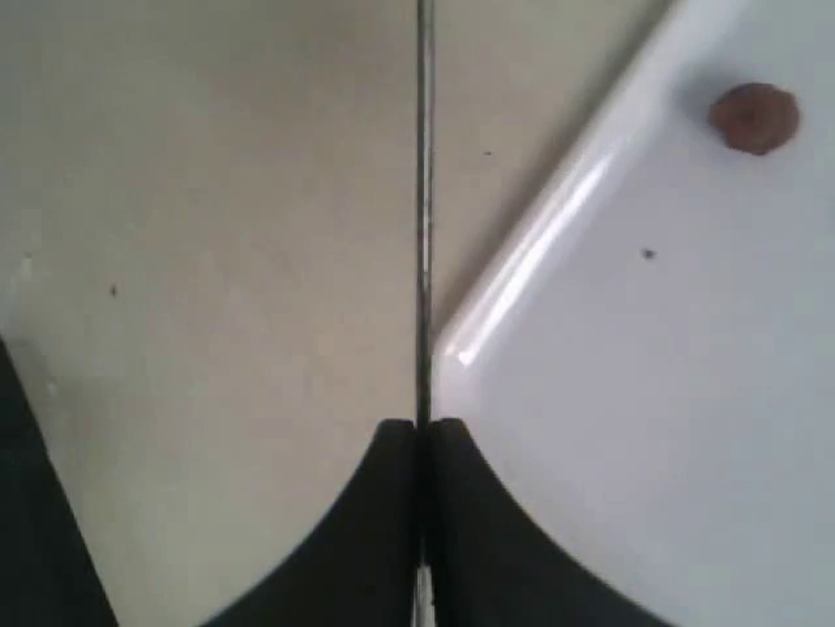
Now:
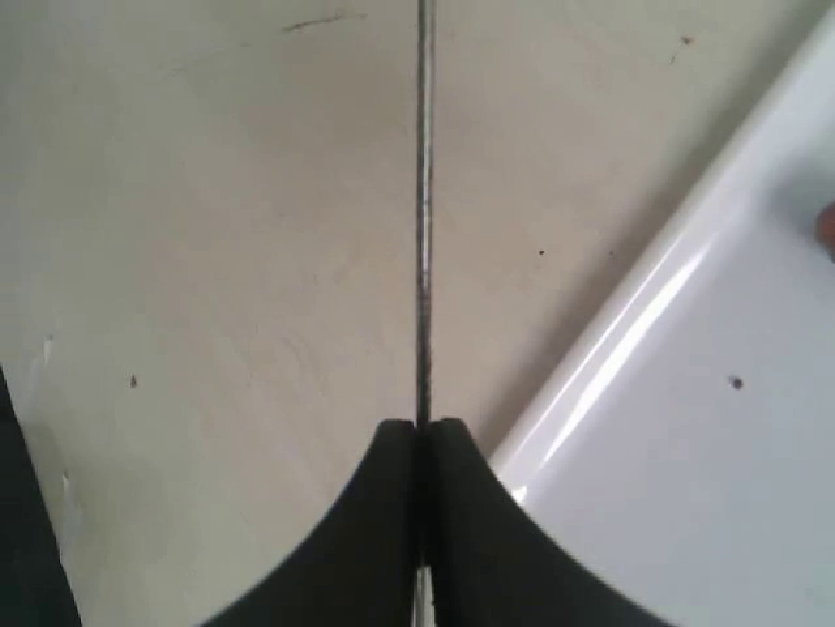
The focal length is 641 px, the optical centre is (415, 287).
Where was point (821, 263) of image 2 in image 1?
[717, 149]
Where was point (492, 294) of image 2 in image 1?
[445, 192]
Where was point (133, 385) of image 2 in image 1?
[114, 295]
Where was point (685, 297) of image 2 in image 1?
[606, 184]
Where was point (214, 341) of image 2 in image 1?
[190, 250]
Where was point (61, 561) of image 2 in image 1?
[50, 456]
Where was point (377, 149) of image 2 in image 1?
[342, 64]
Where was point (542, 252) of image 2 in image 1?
[489, 153]
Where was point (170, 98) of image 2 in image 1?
[140, 20]
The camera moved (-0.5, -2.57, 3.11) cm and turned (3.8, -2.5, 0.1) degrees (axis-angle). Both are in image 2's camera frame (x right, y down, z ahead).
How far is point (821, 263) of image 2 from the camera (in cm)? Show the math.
Same point in image 1: (717, 149)
Lens distortion: small
Corrected for the turn = (717, 149) rotated by (-3.8, 2.5, -0.1) degrees = (748, 190)
Disparity in x = 748 − 821 = -73 px
Pixels from centre = 748 − 415 = 333 px
Depth = (focal length × move right − pixels from centre × move ahead) / disparity = (641 × (-0.5) − 333 × 3.11) / (-73) = (-320.5 − 1035.63) / (-73) = -1356.13 / (-73) = 18.6 cm
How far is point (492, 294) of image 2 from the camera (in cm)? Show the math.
Same point in image 1: (445, 192)
Lens distortion: small
Corrected for the turn = (445, 192) rotated by (-3.8, 2.5, -0.1) degrees = (473, 235)
Disparity in y = 235 − 294 = -59 px
Pixels from centre = 235 − 287 = -52 px
Depth = (focal length × move down − pixels from centre × move ahead) / disparity = (641 × (-2.57) − (-52) × 3.11) / (-59) = (-1647.37 − (-161.72)) / (-59) = -1485.65 / (-59) = 25.2 cm
